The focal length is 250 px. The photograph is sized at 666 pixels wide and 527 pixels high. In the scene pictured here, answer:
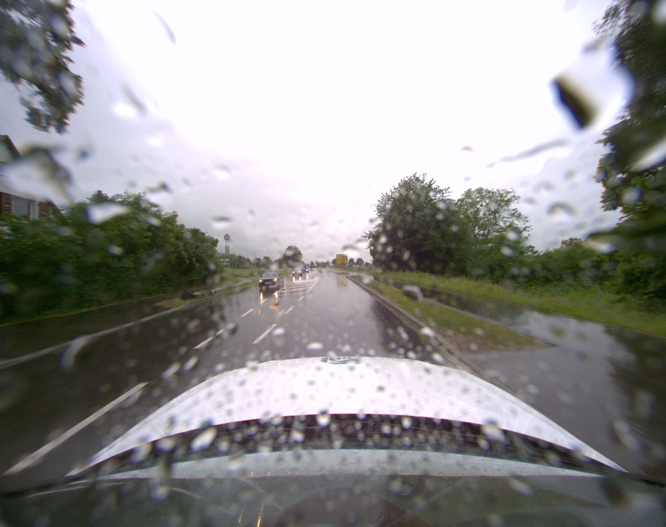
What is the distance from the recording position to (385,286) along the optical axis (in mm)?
14779

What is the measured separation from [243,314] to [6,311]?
30.8ft

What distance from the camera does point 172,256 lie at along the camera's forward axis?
14.7 metres

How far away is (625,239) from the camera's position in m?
9.89

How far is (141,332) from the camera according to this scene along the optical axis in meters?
12.8

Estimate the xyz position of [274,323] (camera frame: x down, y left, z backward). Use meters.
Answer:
(1.59, 1.66, -6.50)

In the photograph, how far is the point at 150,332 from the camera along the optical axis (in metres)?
13.4

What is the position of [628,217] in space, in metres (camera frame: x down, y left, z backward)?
(-1.76, -11.64, -9.98)

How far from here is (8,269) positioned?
29.6ft

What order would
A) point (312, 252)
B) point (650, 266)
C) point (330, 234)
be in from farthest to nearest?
point (330, 234), point (312, 252), point (650, 266)

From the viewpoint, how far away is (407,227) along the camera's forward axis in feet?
101

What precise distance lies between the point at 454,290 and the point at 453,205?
25875 mm

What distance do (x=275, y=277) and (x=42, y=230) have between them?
12737 mm

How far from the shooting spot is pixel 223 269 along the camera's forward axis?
2209 cm

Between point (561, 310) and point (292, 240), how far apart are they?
2106 cm

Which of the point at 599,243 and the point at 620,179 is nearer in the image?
the point at 620,179

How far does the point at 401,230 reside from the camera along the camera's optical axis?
103 ft

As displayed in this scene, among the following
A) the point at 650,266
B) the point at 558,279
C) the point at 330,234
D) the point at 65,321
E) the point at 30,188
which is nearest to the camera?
the point at 65,321

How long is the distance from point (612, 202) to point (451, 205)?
70.1 ft

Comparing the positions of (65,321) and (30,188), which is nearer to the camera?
(65,321)

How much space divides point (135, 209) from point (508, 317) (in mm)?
17437

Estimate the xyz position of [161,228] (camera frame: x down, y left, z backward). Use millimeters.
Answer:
(-1700, 9065, -12816)

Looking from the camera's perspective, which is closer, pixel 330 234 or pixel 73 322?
pixel 73 322
